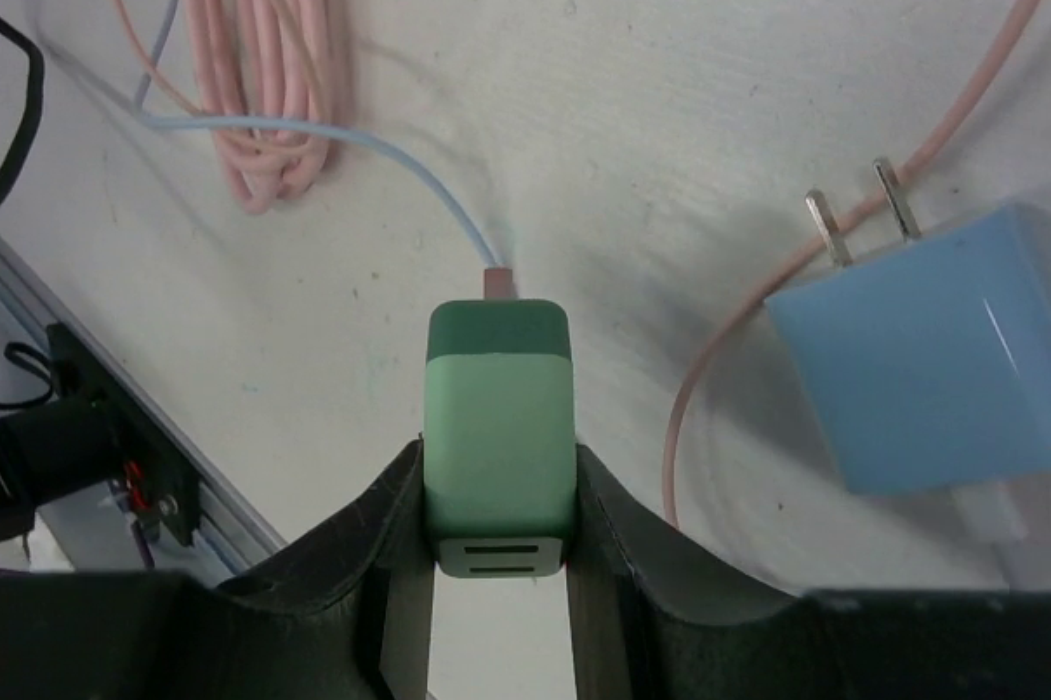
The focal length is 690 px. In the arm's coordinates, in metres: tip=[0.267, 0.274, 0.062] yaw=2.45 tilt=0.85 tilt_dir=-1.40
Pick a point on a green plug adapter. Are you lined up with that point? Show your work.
Green plug adapter: pixel (495, 436)
Going straight down, the gripper lands at: (636, 388)
Offset right in the image: about 0.015 m, after correcting for the viewing angle (in raw pixels, the point is left of the landing spot)
Offset up in the image: about 0.016 m, after correcting for the viewing angle (in raw pixels, the point is below the landing spot)
Image right, in the arm's axes = (cos(yaw), sin(yaw)) = (cos(2.45), sin(2.45)) = (-0.770, 0.638)
Image up, in the arm's axes = (-sin(yaw), cos(yaw)) = (-0.638, -0.770)
Move = offset right * image right + offset up * image up = 0.015 * (-0.770, 0.638) + 0.016 * (-0.638, -0.770) = (-0.022, -0.003) m
Target = tip + move = (0.267, 0.274) + (-0.022, -0.003) = (0.245, 0.271) m
Distance to move = sqrt((-0.022)^2 + (-0.003)^2) = 0.022 m
Lined up (within 0.02 m)? 0.022 >= 0.02, so no
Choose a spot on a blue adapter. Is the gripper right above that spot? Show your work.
Blue adapter: pixel (921, 393)
Going straight down, the gripper lands at: (636, 388)
Offset right in the image: about 0.071 m
Offset up in the image: about 0.027 m
Image right, in the arm's axes = (cos(yaw), sin(yaw)) = (cos(2.45), sin(2.45)) = (-0.770, 0.638)
Image up, in the arm's axes = (-sin(yaw), cos(yaw)) = (-0.638, -0.770)
Move = offset right * image right + offset up * image up = 0.071 * (-0.770, 0.638) + 0.027 * (-0.638, -0.770) = (-0.072, 0.025) m
Target = tip + move = (0.267, 0.274) + (-0.072, 0.025) = (0.195, 0.299) m
Distance to move = sqrt((-0.072)^2 + 0.025^2) = 0.076 m
Lined up (within 0.02 m)? 0.076 >= 0.02, so no
